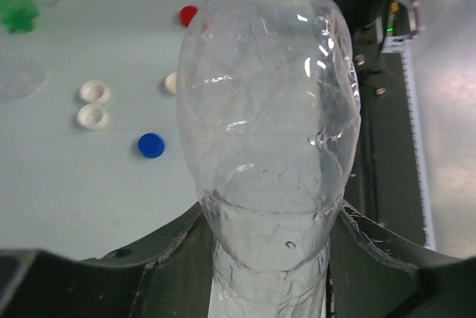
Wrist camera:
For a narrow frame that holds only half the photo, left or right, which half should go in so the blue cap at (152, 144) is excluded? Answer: right
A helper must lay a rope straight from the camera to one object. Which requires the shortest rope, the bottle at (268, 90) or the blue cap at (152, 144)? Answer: the bottle
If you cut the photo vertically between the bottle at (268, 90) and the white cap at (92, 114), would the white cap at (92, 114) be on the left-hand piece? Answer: yes
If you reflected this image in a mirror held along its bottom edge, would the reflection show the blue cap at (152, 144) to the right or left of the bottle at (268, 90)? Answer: left
